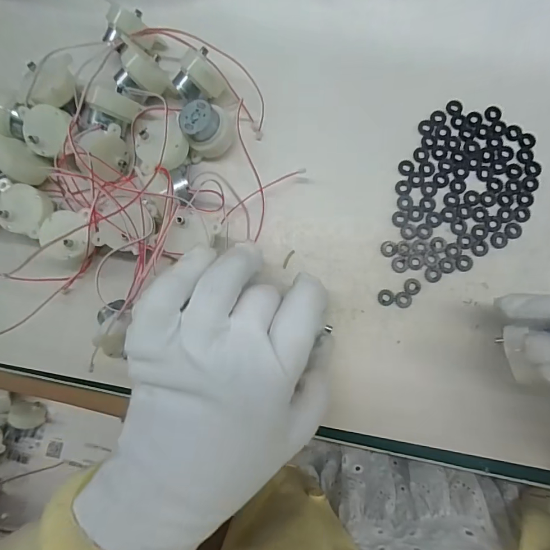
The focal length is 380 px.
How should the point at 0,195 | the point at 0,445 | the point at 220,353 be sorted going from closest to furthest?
the point at 220,353
the point at 0,195
the point at 0,445

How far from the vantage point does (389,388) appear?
242 millimetres

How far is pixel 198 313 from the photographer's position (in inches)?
7.34

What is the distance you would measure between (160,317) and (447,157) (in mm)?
210

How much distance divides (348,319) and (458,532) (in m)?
0.144

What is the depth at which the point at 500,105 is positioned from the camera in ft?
0.831

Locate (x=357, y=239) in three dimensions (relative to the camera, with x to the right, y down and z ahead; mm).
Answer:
(55, -24, 255)

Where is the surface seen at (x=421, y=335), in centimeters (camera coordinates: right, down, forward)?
(9.5, 3.9, 24.5)

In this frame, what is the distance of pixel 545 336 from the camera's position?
18.6 centimetres

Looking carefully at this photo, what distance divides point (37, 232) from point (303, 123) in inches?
7.48

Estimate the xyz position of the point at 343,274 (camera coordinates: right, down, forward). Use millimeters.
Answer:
(46, -1, 254)

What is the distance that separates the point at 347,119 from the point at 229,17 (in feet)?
0.366

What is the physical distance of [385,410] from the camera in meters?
0.240

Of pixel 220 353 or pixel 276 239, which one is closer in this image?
pixel 220 353

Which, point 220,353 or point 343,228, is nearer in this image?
point 220,353

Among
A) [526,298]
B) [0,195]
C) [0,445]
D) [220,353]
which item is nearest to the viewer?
[220,353]

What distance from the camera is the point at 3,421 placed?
1.280ft

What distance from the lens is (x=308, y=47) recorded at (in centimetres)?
26.3

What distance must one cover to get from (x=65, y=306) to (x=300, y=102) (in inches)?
8.43

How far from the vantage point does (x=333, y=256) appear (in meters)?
0.255

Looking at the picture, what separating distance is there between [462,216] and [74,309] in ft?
0.890

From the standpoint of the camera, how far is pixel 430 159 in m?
0.255

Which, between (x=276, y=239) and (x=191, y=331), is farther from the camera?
(x=276, y=239)
